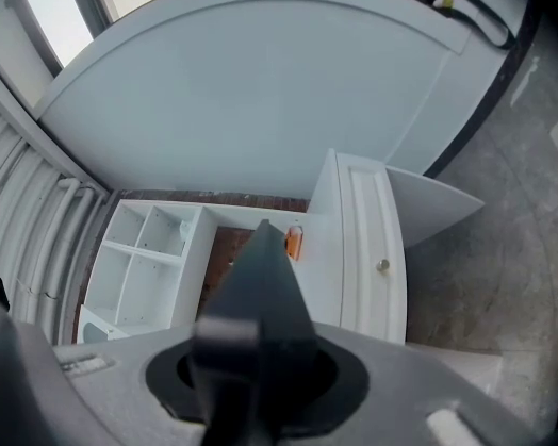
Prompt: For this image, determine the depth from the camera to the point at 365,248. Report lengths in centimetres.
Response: 30.8

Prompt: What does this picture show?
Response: A wrist or gripper camera looks past a dark gripper at a white cabinet with an open door, a white divided organizer, and a large pale panel with a curved edge, with a grey floor to the right.

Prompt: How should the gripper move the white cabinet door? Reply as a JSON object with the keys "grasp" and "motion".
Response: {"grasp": "close gently around the small round knob", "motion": "swing the door slowly along its hinge arc without forcing it"}

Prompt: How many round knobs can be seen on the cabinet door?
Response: One knob.

